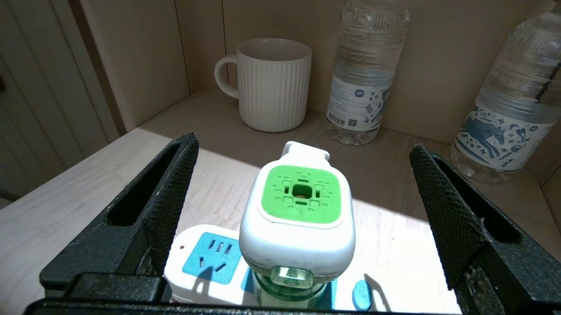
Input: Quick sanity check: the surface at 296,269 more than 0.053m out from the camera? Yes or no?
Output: yes
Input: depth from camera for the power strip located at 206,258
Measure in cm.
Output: 18.4cm
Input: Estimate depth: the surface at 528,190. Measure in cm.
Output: 30.1cm
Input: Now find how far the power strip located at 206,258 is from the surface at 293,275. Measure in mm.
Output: 96mm
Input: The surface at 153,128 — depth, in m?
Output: 0.360m
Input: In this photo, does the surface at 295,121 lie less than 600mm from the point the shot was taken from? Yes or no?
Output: yes
